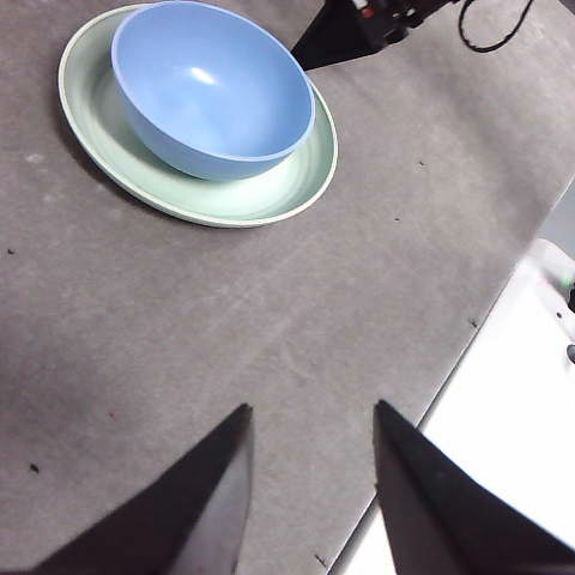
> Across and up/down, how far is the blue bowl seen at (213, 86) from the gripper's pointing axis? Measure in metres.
To line the gripper up with the blue bowl seen at (213, 86) in its own frame, it should move 0.080 m to the left and 0.069 m up.
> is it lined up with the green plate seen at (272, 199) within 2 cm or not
No
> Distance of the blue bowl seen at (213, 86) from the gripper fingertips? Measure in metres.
The fingertips are 0.360 m from the blue bowl seen at (213, 86).
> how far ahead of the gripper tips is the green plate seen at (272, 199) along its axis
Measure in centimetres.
Looks like 29.6 cm.
